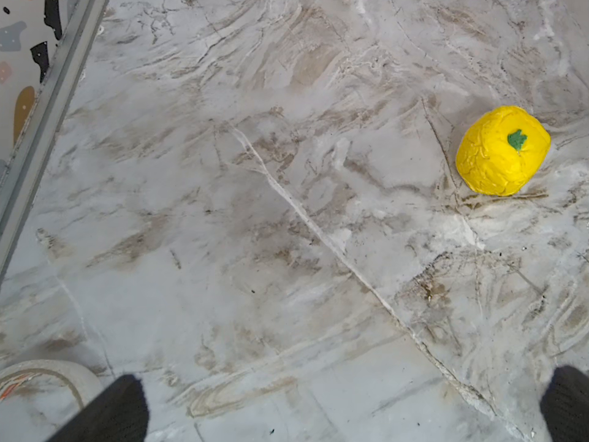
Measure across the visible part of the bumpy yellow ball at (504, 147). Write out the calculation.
True size ≈ 7.0 cm
Opposite edges: (470, 187), (531, 117)
Size in pixels = sqrt((531 - 470)^2 + (187 - 117)^2) = 93 px
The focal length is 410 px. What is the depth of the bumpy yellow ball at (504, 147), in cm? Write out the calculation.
Depth = focal length * true size / size in pixels = 410 * 7.0 / 93 = 30.9 cm
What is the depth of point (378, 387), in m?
0.300
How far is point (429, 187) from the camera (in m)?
0.363
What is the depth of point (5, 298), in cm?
30.8
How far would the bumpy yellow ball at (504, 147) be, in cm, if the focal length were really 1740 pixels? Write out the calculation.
Depth = focal length * true size / size in pixels = 1740 * 7.0 / 93 = 131.0 cm
